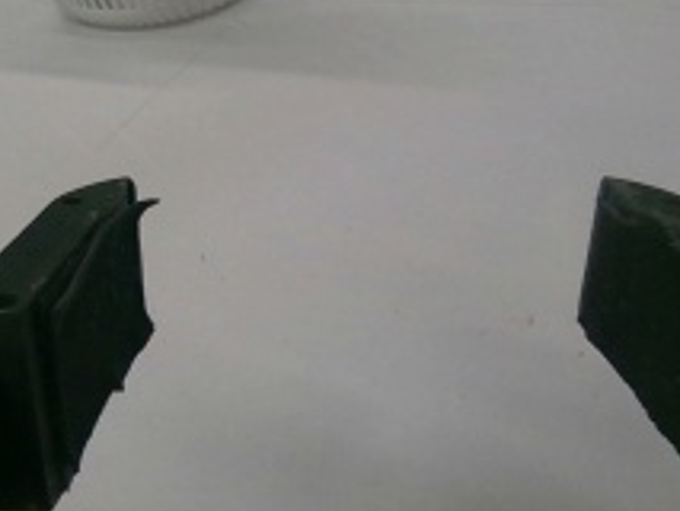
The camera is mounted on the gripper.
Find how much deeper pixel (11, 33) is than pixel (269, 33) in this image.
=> Approx. 5.0 centimeters.
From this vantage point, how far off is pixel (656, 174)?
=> Approx. 20.7 centimeters.
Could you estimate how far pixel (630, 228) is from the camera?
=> Approx. 9.0 centimeters.
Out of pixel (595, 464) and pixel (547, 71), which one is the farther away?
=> Pixel (547, 71).
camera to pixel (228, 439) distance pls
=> Approx. 16.5 centimeters.
